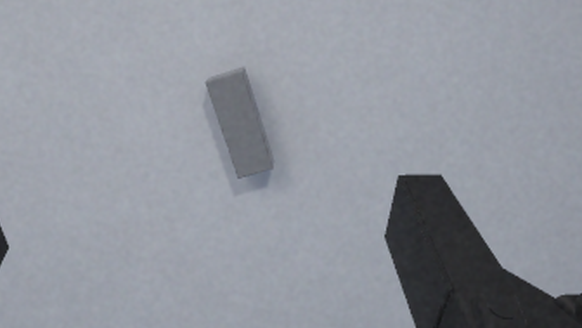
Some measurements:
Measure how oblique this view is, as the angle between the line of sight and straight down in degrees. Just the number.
18

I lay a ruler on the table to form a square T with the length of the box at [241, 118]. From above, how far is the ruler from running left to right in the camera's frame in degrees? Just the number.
13

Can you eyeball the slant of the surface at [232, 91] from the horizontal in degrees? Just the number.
0

